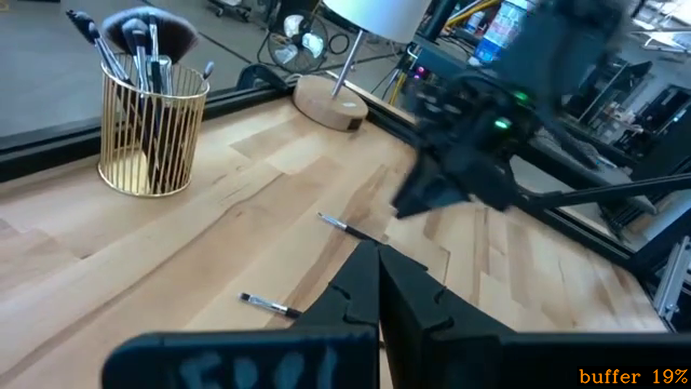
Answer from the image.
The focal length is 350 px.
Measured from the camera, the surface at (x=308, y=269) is 13.0 inches away.
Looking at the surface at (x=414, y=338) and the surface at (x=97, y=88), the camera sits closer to the surface at (x=414, y=338).
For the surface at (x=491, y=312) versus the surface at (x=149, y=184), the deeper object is the surface at (x=491, y=312).
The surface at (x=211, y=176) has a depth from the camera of 14.8 inches.
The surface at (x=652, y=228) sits 25.4 inches from the camera.
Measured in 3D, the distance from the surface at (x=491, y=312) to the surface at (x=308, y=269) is 8.5 inches.
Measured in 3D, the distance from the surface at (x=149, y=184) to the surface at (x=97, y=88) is 79.4 inches.
